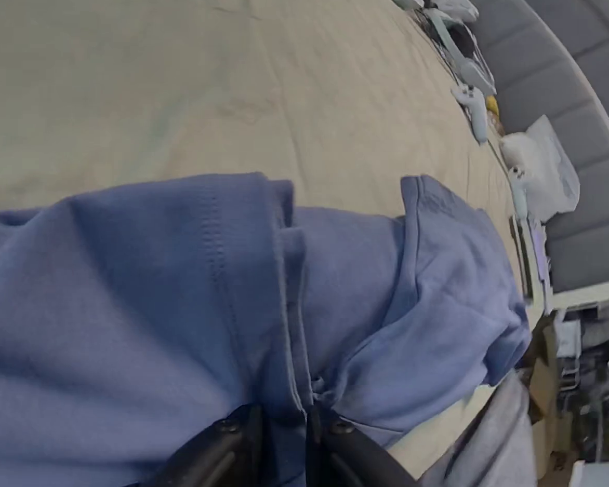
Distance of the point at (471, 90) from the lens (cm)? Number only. 49
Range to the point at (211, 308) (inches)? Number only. 4
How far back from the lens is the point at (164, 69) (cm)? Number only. 13
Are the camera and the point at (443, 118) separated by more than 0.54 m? no
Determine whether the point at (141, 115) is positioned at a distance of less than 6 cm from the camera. no
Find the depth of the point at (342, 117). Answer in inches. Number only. 8
